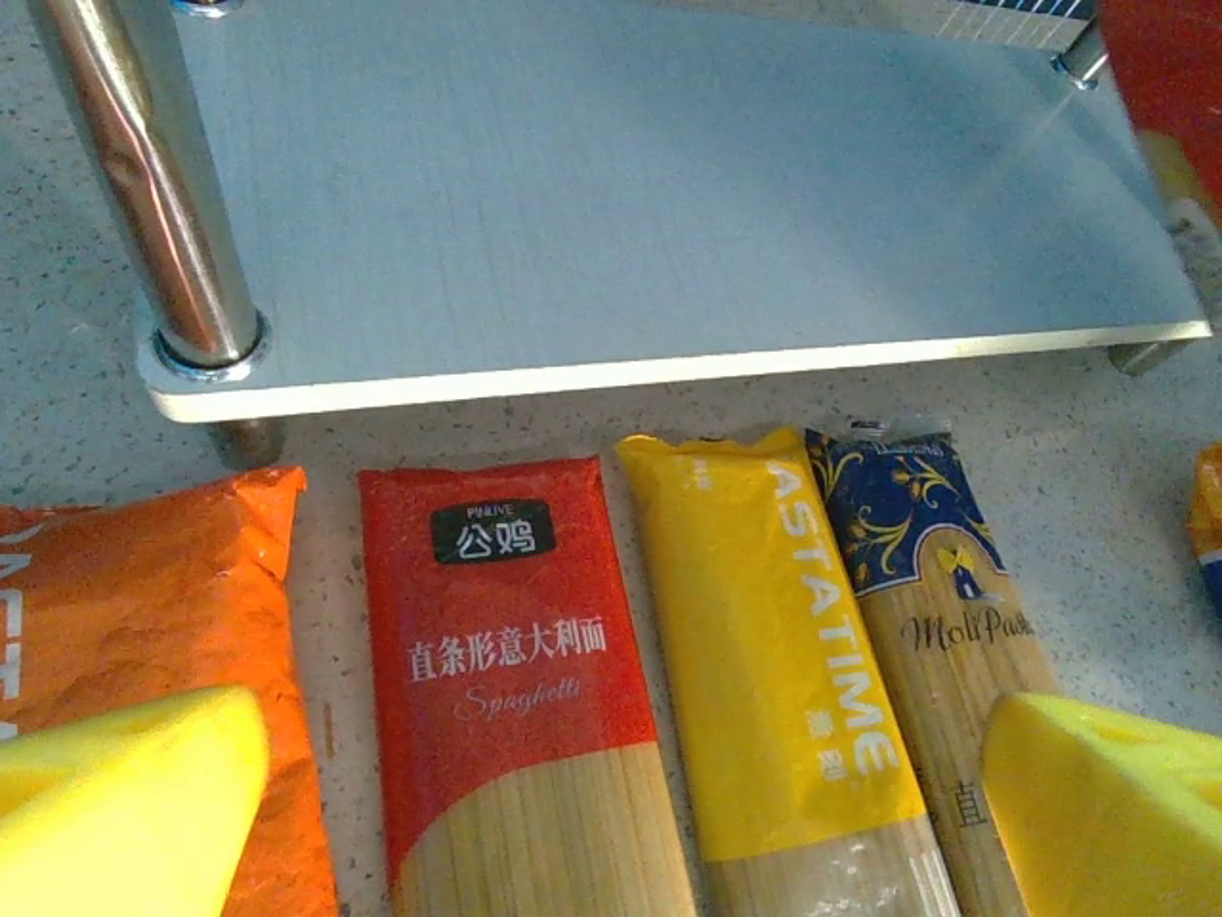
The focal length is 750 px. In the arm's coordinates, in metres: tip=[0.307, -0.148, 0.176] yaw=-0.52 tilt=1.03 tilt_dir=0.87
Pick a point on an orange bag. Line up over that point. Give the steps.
Orange bag: at (149, 600)
Spot straight below the gripper: (480, 815)
Offset right in the image ≈ -0.094 m
Offset up in the image ≈ 0.046 m
Image right, in the arm's axes = (cos(yaw), sin(yaw)) = (cos(-0.52), sin(-0.52)) = (0.868, -0.497)
Image up, in the arm's axes = (-sin(yaw), cos(yaw)) = (0.497, 0.868)
Move = offset right × image right + offset up × image up = -0.094 × (0.868, -0.497) + 0.046 × (0.497, 0.868) = (-0.059, 0.087) m
Target = tip + move = (0.307, -0.148) + (-0.059, 0.087) = (0.248, -0.061) m
Length of the move = √((-0.059)² + 0.087²) = 0.105 m
Lined up before moving (within 0.02 m)? 0.105 ≥ 0.02, so no
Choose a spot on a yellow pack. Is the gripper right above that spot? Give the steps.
Yellow pack: at (795, 759)
Spot straight below the gripper: (480, 815)
Offset right in the image ≈ 0.098 m
Offset up in the image ≈ 0.019 m
Image right, in the arm's axes = (cos(yaw), sin(yaw)) = (cos(-0.52), sin(-0.52)) = (0.868, -0.497)
Image up, in the arm's axes = (-sin(yaw), cos(yaw)) = (0.497, 0.868)
Move = offset right × image right + offset up × image up = 0.098 × (0.868, -0.497) + 0.019 × (0.497, 0.868) = (0.095, -0.032) m
Target = tip + move = (0.307, -0.148) + (0.095, -0.032) = (0.402, -0.180) m
Length of the move = √(0.095² + (-0.032)²) = 0.100 m
Lined up (within 0.02 m)? 0.100 ≥ 0.02, so no
